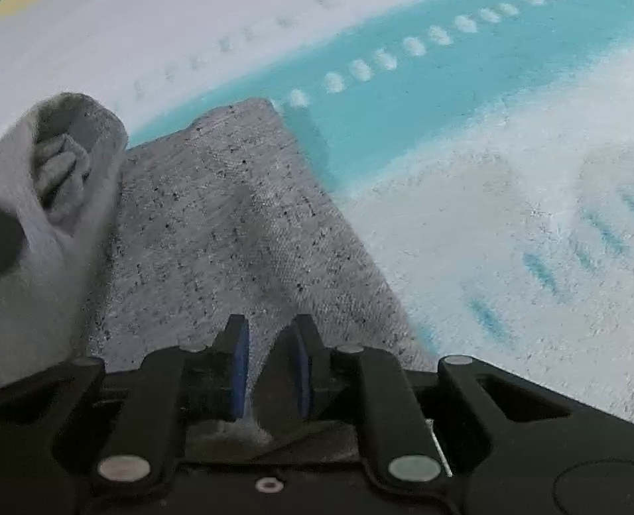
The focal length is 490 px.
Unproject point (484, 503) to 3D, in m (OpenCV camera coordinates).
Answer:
(0.021, 0.030, 0.053)

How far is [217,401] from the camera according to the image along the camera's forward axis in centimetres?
9.6

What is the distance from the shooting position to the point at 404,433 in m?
0.07

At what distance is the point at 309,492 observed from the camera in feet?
0.19

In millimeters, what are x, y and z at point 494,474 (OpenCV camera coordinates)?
(24, 29, 58)

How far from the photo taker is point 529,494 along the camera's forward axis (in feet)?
0.18

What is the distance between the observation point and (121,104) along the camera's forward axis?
0.32 metres

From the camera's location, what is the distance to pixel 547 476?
0.06 meters

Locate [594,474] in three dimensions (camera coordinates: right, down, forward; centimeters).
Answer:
(3.8, 3.0, 5.6)

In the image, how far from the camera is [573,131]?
0.23 metres

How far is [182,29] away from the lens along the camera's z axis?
35.4 cm

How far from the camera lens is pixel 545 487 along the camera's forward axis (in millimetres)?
55
